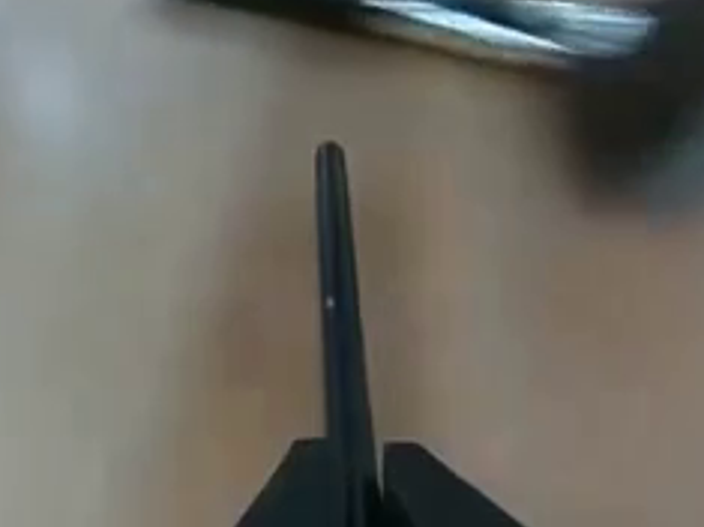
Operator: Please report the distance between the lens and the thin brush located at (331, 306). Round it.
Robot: 14 centimeters.
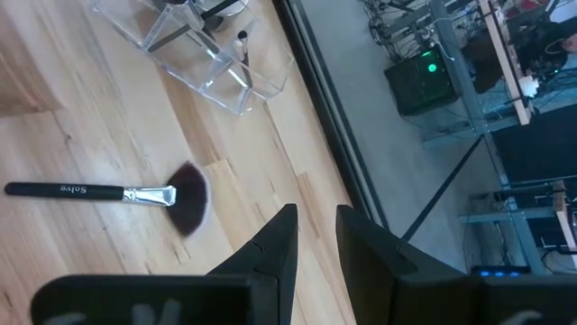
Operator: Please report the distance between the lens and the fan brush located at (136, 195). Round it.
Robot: 25 centimeters.
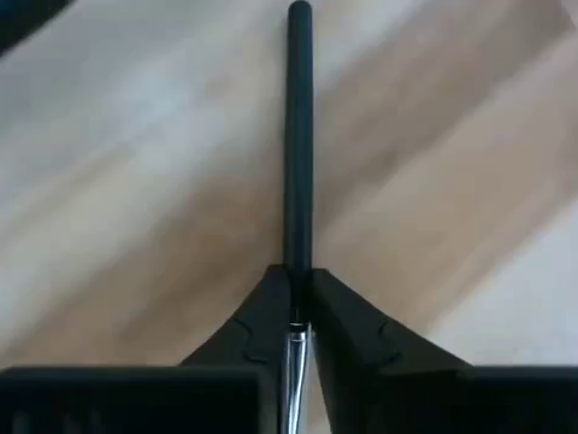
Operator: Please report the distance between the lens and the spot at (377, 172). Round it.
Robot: 11 centimeters.
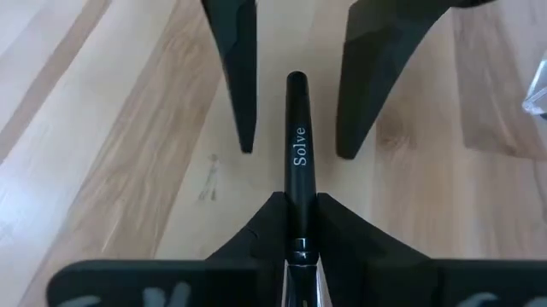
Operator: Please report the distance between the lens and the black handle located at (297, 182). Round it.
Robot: 10 centimeters.
